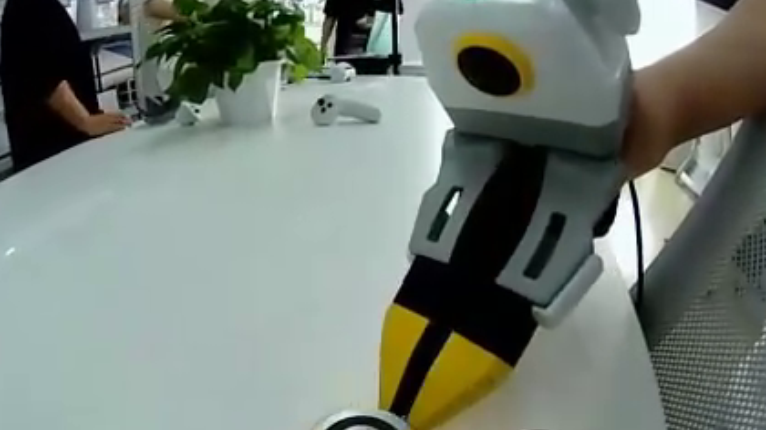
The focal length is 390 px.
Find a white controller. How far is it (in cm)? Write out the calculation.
Position in the image: (331, 108)
Endpoints: (312, 110), (378, 110)
Size in pixels = 378 - 312 = 66 px
Actual size ≈ 12.0 cm
Depth = focal length · actual size / size in pixels = 390 · 12.0 / 66 = 70.9 cm
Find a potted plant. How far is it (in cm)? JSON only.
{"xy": [228, 46], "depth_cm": 60.5}
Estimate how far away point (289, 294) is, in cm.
23.3
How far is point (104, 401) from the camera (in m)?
0.15
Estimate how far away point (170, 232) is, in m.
0.31
